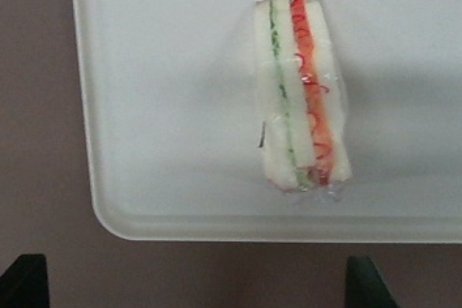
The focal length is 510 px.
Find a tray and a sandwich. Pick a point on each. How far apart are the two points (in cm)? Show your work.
Tray: at (445, 41), depth ≈ 37.8 cm
Sandwich: at (300, 93), depth ≈ 32.7 cm
Offset across the image ≈ 12.2 cm
Depth offset = 37.8 − 32.7 = 5.1 cm
Total distance = √(offset across the image² + depth offset²) = √(12.2² + 5.1²) = 13.2 cm
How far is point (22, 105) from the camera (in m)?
0.41
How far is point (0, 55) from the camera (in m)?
0.40
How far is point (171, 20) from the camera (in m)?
0.39
